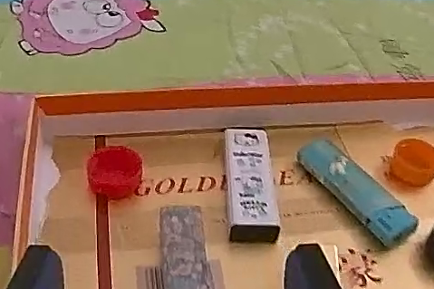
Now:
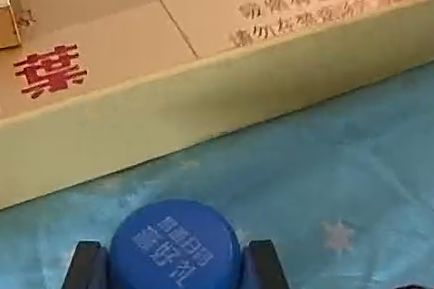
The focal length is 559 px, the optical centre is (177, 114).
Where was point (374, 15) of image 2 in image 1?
out of view
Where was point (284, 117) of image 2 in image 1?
out of view
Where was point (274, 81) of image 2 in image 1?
out of view
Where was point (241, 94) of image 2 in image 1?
out of view
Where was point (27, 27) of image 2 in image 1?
out of view
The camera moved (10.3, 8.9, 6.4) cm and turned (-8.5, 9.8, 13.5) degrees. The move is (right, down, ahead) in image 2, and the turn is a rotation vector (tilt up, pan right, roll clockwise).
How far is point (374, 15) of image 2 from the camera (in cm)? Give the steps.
Same point in image 1: out of view, so can't triangulate
Estimated depth ≈ 14.4 cm
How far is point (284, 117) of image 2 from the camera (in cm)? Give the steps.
Same point in image 1: out of view, so can't triangulate
Estimated depth ≈ 16.1 cm
